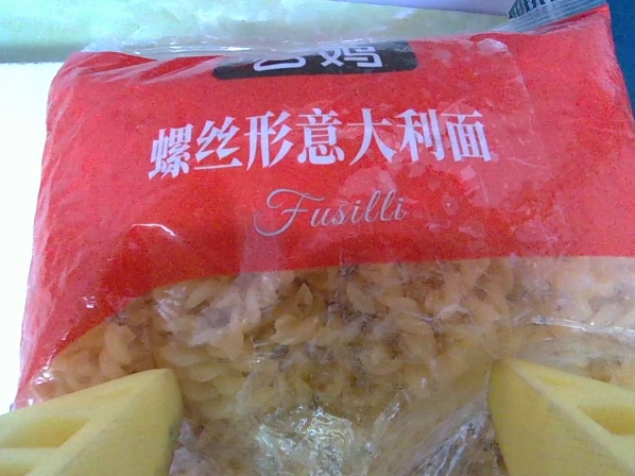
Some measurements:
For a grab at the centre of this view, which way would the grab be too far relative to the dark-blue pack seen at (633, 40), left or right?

left

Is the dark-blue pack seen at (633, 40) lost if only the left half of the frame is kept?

yes

